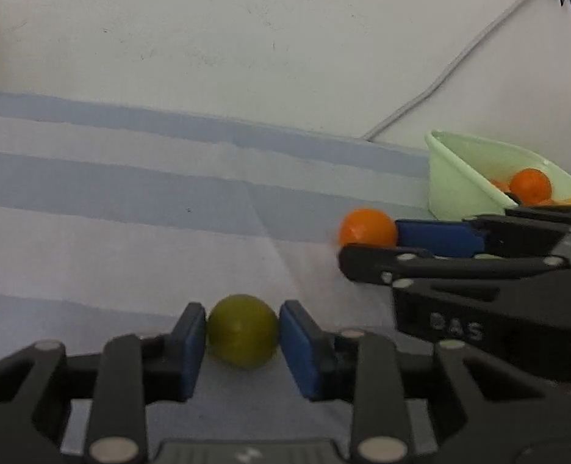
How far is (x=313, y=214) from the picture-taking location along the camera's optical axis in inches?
10.83

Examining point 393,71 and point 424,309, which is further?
point 393,71

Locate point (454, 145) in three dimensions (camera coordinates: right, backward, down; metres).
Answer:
(0.135, -0.338, -0.067)

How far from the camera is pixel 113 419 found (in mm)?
66

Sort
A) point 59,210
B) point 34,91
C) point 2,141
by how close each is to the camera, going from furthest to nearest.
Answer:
point 34,91
point 2,141
point 59,210

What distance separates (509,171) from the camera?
37.5 centimetres

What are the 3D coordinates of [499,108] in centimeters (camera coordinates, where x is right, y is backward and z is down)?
(25.0, -47.0, -13.8)

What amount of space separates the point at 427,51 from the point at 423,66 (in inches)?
0.64

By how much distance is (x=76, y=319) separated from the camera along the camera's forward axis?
0.517 ft

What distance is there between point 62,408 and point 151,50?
327 mm

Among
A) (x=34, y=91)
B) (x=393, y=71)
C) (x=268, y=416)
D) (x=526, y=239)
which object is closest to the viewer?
(x=268, y=416)

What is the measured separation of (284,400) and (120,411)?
0.098 metres

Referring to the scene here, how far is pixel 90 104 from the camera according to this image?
0.336 meters

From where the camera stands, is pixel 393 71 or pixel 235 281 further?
pixel 393 71

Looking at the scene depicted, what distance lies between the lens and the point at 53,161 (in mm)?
244

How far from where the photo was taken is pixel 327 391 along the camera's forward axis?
104 millimetres

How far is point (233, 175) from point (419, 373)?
0.710 ft

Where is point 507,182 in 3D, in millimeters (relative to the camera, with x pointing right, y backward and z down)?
(203, -376, -43)

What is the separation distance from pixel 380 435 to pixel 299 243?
0.594 feet

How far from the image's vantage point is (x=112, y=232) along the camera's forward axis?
20.6cm

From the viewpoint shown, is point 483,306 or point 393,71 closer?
point 483,306

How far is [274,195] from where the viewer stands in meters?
0.283

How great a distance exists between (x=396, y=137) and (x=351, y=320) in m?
0.302
